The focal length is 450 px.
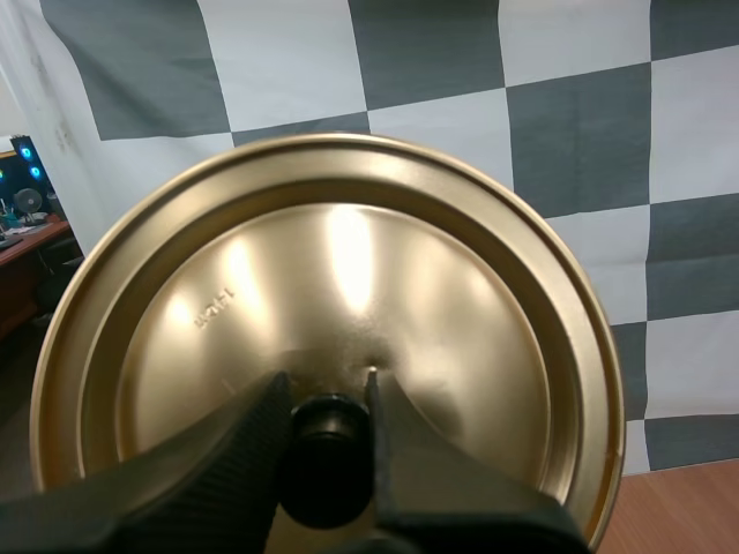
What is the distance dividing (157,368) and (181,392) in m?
0.012

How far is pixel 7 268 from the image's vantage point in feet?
9.267

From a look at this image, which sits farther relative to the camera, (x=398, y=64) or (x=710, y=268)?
(x=710, y=268)

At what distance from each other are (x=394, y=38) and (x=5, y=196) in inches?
148.67

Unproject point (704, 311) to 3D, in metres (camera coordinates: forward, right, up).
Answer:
(0.567, 0.418, -0.045)

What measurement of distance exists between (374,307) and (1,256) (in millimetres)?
3144

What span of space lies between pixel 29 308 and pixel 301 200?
4.024m

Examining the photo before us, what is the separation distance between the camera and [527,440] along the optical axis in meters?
0.154

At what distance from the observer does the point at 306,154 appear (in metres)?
0.152

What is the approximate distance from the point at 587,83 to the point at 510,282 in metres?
0.443

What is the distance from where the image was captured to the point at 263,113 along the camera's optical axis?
0.512 m

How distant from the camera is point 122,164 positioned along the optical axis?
52.6cm

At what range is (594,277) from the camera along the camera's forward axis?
0.571 m

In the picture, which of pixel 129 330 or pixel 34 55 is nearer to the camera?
pixel 129 330

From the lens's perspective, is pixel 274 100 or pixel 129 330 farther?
pixel 274 100

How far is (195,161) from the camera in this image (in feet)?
1.722

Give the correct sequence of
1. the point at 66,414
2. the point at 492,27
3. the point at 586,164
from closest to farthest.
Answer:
the point at 66,414, the point at 492,27, the point at 586,164

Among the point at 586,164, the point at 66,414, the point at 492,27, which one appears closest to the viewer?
the point at 66,414

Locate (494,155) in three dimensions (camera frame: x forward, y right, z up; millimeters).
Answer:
(523, 136, 141)

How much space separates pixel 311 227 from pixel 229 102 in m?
0.422

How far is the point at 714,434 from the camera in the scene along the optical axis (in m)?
0.625

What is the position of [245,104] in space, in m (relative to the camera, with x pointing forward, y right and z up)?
(0.508, -0.151, 0.195)

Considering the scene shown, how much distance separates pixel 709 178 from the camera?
511 mm
